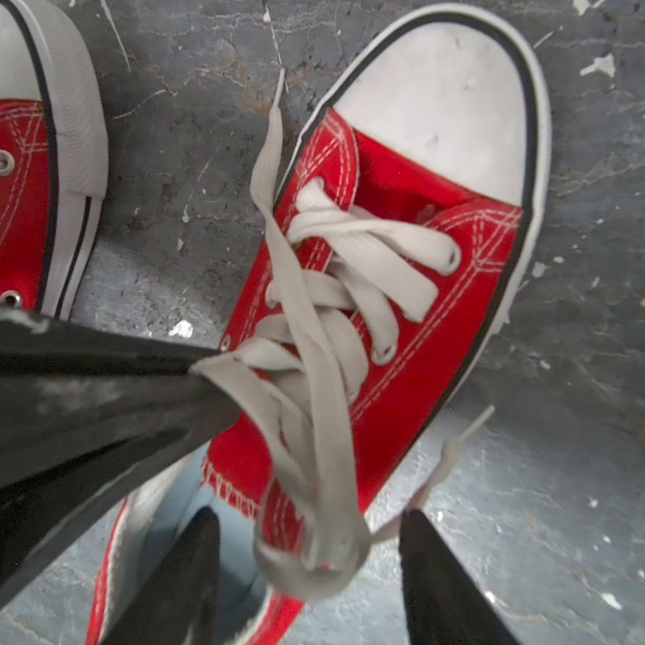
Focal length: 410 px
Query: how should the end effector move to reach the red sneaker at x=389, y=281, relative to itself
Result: You'd move 21 millimetres to the right, 36 millimetres up and 48 millimetres forward.
